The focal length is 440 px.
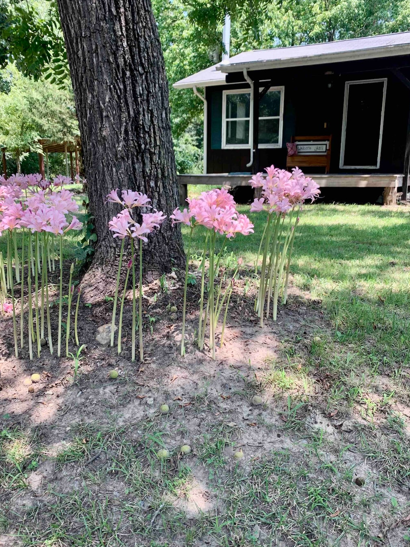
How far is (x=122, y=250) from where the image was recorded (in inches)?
105

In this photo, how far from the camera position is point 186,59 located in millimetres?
21414

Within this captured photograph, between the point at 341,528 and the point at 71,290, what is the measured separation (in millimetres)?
1749

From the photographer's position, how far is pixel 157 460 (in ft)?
6.16

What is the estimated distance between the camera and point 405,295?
11.8 ft

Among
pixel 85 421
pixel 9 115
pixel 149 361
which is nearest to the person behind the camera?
pixel 85 421

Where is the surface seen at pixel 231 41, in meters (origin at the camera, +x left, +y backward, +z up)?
(-1.33, -22.27, 11.52)

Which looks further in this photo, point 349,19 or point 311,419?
point 349,19

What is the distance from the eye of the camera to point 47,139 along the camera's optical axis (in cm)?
1983

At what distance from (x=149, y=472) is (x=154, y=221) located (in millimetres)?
1163

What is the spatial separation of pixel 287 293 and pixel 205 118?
11470 mm

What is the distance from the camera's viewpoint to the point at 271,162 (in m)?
12.9

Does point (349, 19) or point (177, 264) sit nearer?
point (177, 264)

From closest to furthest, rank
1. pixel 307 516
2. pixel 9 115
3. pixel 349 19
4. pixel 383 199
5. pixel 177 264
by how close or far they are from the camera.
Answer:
pixel 307 516 → pixel 177 264 → pixel 383 199 → pixel 9 115 → pixel 349 19

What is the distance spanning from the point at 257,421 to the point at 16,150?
69.5ft

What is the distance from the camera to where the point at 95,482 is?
1772 mm

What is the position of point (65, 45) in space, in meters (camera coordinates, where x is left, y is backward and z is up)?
(0.96, -3.07, 1.57)

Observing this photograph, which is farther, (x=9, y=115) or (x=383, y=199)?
(x=9, y=115)

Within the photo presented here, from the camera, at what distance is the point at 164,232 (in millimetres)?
3183

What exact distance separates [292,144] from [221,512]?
37.1ft

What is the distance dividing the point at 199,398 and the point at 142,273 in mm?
1117

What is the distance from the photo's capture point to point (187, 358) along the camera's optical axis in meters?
2.51

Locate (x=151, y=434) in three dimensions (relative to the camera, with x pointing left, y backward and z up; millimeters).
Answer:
(249, -1996, -750)
